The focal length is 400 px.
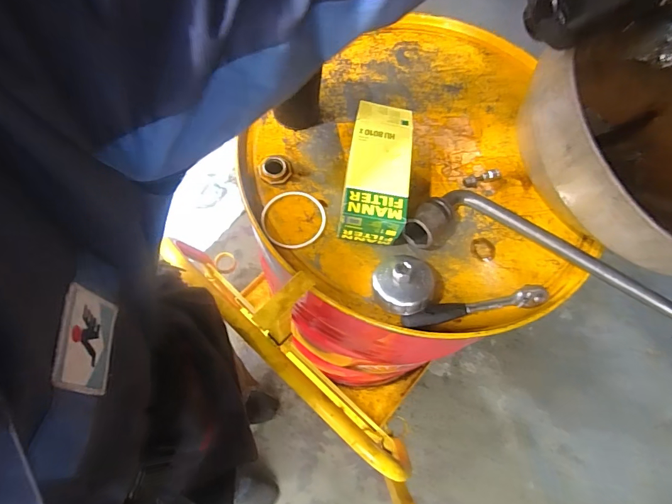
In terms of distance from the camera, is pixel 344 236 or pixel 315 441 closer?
pixel 344 236

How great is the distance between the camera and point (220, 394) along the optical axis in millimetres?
464

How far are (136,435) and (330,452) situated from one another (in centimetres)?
109.5

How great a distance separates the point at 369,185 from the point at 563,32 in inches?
10.01

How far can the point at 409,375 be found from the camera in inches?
50.12

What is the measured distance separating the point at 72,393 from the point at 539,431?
1.509 m

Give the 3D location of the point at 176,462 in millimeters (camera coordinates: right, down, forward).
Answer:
(-146, 192, 363)

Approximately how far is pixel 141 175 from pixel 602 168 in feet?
1.460

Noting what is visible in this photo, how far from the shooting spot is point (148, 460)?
33.0 cm

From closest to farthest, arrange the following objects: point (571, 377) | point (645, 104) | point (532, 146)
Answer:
point (532, 146)
point (645, 104)
point (571, 377)

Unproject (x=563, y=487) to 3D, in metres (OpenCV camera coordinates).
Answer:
(0.744, 0.771, 1.295)

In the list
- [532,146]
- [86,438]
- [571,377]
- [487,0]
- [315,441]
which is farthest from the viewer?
[487,0]

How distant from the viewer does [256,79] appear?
312 millimetres

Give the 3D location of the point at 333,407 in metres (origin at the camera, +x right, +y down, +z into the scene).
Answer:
(-0.004, 0.231, 0.589)

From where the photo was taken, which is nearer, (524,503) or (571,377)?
(524,503)

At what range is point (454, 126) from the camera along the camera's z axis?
64.0 centimetres

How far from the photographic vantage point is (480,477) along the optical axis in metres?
1.312

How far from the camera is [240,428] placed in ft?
1.561

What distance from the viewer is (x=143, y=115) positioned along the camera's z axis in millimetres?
253

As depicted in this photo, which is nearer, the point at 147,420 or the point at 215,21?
the point at 215,21

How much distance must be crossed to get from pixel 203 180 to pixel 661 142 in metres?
1.390

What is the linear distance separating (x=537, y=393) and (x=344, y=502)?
75.9 centimetres

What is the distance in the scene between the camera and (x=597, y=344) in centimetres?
147.3
